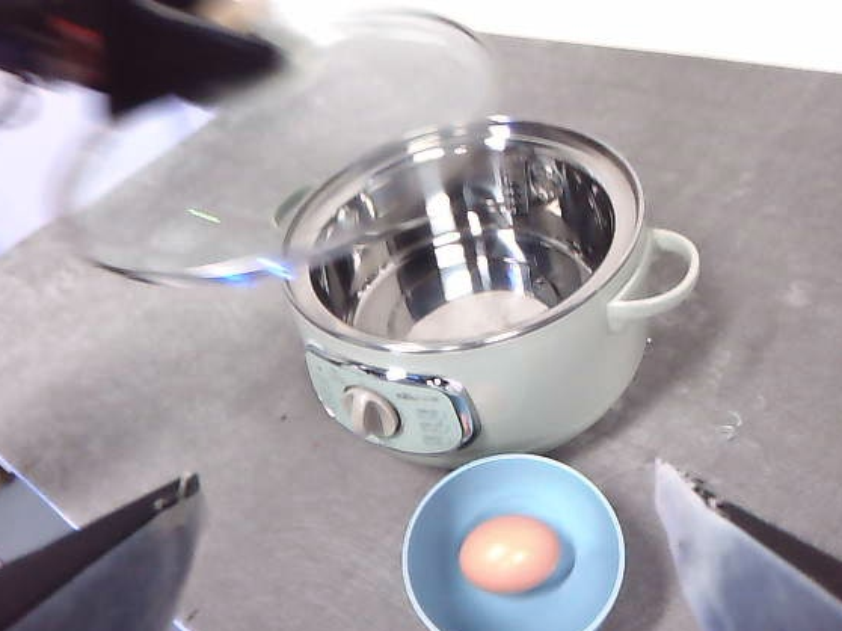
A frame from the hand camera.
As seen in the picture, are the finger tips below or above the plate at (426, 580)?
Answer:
The finger tips appear above the plate at (426, 580) in the picture.
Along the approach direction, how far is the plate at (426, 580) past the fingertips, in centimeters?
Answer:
20.0 cm more.
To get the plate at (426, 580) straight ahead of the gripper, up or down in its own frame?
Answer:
It's down in the gripper's frame.
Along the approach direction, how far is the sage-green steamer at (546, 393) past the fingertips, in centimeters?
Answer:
24.8 cm more.
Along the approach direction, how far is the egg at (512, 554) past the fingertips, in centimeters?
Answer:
20.2 cm more.
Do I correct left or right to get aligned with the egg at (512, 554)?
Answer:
It's right for the egg at (512, 554).
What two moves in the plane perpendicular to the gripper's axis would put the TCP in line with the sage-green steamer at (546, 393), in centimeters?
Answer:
Go 6.5 cm right and 8.9 cm down.
